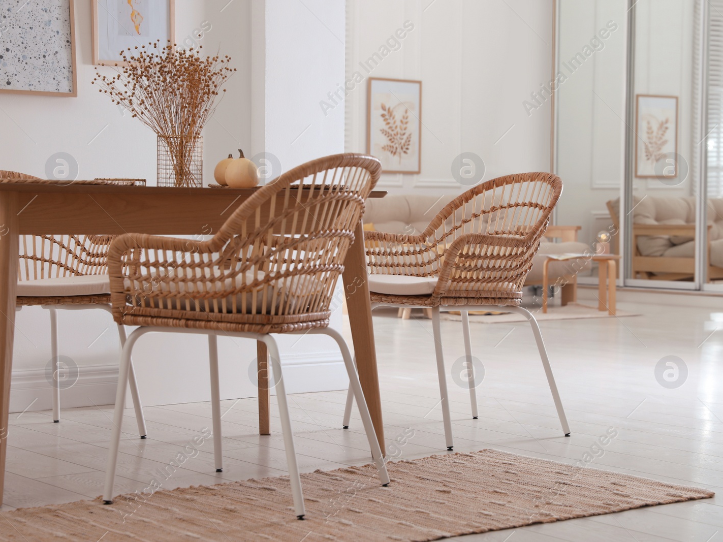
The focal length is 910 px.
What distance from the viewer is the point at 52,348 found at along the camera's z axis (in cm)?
282

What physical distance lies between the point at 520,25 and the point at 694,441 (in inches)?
255

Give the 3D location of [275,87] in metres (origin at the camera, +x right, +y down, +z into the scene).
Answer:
(-0.31, -0.66, 3.26)

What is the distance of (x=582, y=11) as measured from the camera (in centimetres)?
825

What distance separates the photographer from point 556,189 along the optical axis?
98.5 inches

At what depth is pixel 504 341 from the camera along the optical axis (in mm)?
4878

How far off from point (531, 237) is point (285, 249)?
3.10 ft

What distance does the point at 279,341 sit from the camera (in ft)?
10.9

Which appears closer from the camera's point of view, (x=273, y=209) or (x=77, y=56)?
(x=273, y=209)

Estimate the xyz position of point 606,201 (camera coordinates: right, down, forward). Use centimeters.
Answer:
(214, -60, 796)

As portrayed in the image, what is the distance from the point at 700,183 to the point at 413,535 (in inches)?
245

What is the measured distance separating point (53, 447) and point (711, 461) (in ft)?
5.59

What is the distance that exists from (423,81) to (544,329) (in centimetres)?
309

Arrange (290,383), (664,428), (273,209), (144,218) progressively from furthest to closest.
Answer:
(290,383)
(664,428)
(144,218)
(273,209)

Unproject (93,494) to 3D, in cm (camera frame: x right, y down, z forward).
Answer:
(-57, 48, 195)

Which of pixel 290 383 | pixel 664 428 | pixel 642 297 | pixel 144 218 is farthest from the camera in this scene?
pixel 642 297

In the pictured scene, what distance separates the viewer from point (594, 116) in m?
8.10

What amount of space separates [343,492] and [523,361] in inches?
90.7

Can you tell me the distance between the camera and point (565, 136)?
8.46 meters

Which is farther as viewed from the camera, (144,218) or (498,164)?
(498,164)

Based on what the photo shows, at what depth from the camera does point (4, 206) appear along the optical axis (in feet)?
6.18

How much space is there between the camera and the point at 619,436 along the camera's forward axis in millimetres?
2560

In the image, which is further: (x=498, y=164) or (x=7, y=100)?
(x=498, y=164)
